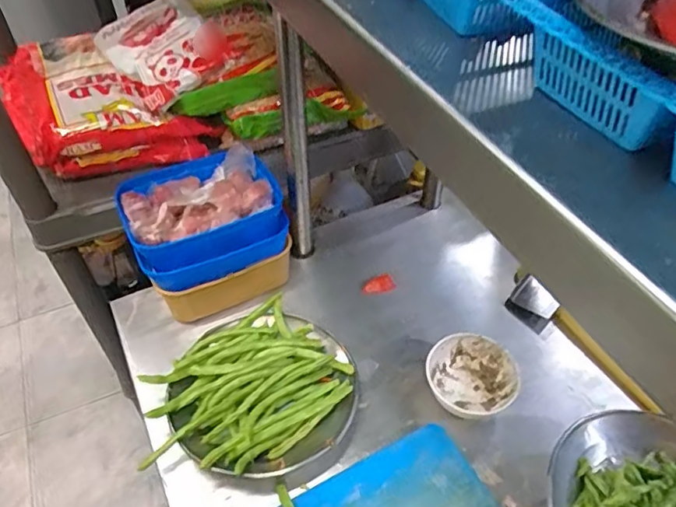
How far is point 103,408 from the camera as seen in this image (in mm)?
1626

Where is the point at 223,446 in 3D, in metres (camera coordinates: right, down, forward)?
(-0.126, 0.213, 0.620)

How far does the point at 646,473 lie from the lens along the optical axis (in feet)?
1.832

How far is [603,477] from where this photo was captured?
1.854 feet

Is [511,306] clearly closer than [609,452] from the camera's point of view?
No

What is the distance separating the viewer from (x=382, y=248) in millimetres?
872

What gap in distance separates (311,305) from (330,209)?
0.299m

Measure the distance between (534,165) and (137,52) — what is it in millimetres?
665

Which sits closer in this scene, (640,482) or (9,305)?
(640,482)

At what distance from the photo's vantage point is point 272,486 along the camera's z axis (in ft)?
2.062

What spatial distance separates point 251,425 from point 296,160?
325 millimetres

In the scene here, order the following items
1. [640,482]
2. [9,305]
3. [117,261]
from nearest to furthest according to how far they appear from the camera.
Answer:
[640,482] < [117,261] < [9,305]

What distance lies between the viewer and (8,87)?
3.070 feet

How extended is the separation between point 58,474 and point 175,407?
1090 millimetres

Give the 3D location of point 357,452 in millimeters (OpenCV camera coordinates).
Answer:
(23, 237, 665)

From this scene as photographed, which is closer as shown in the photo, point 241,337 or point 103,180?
point 241,337

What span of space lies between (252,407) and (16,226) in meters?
2.053

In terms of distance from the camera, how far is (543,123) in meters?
0.316

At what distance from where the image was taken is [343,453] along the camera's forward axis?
655 mm

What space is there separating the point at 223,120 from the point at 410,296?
36.2 cm

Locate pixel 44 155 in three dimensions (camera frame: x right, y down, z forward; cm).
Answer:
(-40.1, -13.4, 76.6)

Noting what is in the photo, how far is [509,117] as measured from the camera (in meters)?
0.320

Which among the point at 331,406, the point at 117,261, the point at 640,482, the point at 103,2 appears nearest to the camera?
the point at 640,482
